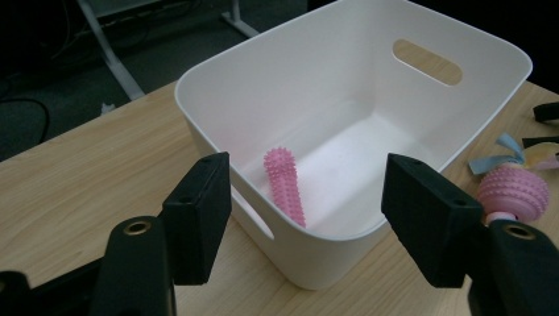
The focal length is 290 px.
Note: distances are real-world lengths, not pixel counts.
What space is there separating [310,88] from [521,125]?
30.2cm

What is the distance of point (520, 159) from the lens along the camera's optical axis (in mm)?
303

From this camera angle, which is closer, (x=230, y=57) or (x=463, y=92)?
(x=230, y=57)

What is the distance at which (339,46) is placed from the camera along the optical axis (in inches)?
13.18

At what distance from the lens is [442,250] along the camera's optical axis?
0.07 m

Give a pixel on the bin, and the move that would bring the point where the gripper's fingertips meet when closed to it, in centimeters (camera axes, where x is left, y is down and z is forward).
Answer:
(343, 59), offset (-6.9, -12.9, 23.8)

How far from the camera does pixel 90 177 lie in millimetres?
335

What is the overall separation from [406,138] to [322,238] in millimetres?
275

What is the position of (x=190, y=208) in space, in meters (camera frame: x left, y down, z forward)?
(0.021, 0.012, 0.068)

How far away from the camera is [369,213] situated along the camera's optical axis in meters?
0.31

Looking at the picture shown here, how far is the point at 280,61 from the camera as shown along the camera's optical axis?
28.7cm

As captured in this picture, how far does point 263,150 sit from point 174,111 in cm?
15.2

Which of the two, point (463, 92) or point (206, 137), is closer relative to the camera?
point (206, 137)

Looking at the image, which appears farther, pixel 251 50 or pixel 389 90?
pixel 389 90

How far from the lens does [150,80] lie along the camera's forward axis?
1503 mm

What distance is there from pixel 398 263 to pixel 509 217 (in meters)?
0.11

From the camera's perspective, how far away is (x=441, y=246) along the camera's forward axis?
7.1cm

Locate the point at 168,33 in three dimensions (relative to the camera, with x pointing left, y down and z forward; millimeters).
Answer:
(698, -782, 1781)
